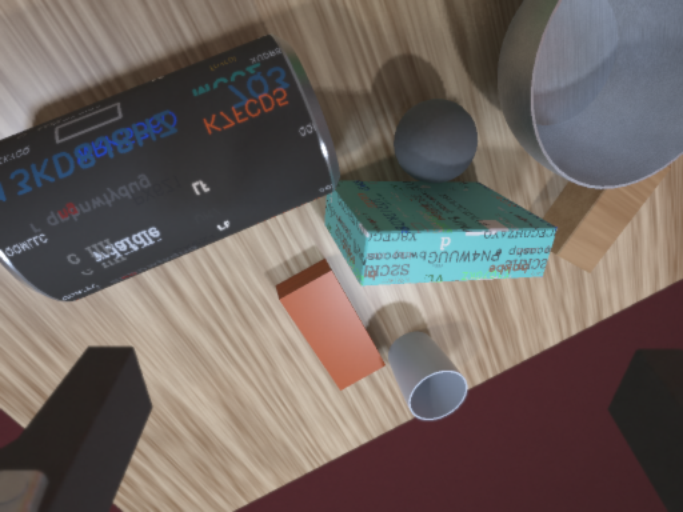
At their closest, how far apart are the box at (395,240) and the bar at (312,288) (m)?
0.02 m
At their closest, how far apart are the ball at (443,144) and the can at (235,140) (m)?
0.03 m
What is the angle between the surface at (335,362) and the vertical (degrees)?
90°
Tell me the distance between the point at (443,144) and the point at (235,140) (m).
0.10 m
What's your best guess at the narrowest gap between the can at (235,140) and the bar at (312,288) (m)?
0.05 m
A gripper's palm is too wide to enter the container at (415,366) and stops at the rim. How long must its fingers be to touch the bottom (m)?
0.04 m
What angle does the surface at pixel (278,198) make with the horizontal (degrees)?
34°
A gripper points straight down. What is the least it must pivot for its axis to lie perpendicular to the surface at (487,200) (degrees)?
90°
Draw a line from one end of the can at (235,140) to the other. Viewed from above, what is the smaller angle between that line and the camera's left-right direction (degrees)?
19°
